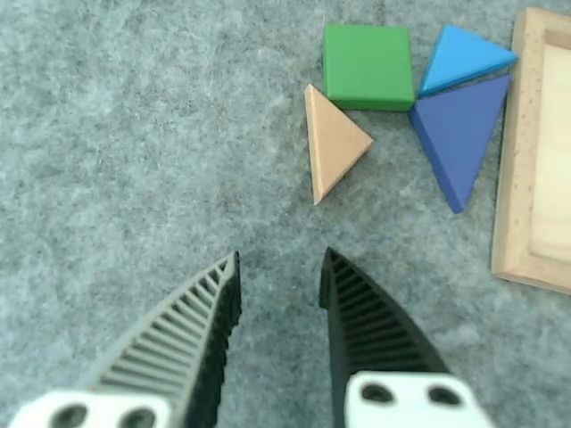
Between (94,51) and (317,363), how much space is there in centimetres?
14.8

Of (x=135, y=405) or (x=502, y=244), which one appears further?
(x=502, y=244)

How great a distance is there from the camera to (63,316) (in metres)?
0.14

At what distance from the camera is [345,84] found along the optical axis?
0.16 metres

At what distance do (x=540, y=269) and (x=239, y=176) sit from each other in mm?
118

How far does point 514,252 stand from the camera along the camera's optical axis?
15.1 centimetres

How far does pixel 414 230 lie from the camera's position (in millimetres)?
158

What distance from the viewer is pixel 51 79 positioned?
157mm

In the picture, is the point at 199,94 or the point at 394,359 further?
the point at 199,94

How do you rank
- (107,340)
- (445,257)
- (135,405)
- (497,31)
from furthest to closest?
1. (497,31)
2. (445,257)
3. (107,340)
4. (135,405)

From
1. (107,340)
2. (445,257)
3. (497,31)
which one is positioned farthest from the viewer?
(497,31)

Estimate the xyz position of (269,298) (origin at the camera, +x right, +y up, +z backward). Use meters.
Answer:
(-0.005, -0.030, -0.147)

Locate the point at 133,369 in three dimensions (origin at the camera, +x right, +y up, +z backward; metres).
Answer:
(-0.031, -0.031, -0.082)

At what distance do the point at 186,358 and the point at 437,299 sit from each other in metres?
0.10

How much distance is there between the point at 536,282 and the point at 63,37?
0.680 feet

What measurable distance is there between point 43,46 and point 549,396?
0.775 feet

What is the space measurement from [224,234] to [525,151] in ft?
0.41

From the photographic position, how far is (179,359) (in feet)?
0.28

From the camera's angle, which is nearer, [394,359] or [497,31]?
[394,359]

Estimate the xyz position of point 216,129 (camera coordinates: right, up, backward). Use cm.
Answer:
(-2.7, 3.4, -16.0)

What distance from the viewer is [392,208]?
159 mm

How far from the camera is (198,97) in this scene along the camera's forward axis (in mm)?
162

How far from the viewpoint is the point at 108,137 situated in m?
0.15
